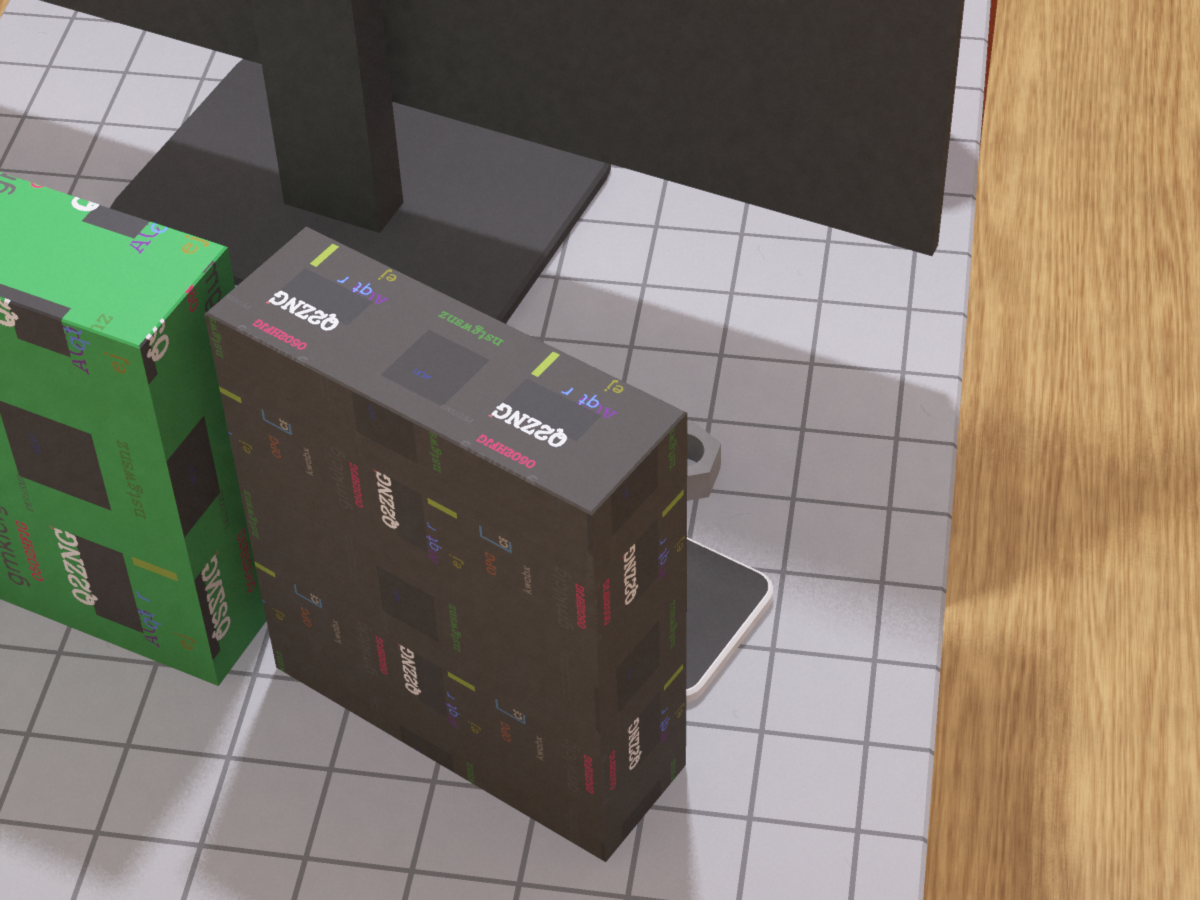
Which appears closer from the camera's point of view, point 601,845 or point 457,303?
point 457,303

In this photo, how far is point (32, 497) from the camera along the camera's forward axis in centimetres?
97.4

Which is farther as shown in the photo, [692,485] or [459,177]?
[459,177]

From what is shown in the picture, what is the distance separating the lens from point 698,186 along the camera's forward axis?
1.110 metres

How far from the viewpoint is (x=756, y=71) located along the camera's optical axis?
1046mm

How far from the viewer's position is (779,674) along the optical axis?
101.0 cm

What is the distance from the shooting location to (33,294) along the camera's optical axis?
884 mm

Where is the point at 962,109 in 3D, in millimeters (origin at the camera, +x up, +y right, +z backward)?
(179, 191, -1260)

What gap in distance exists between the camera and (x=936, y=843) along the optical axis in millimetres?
1909

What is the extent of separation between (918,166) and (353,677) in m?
0.329

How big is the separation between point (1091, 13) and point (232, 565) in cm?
186.3

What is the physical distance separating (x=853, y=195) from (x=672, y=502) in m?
0.274

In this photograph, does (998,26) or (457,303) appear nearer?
(457,303)

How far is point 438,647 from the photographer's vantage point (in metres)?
0.919

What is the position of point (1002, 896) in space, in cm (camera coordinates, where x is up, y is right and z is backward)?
(-35.0, 31.5, -187.5)

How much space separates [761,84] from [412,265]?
8.51 inches

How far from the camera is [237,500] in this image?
3.196 feet
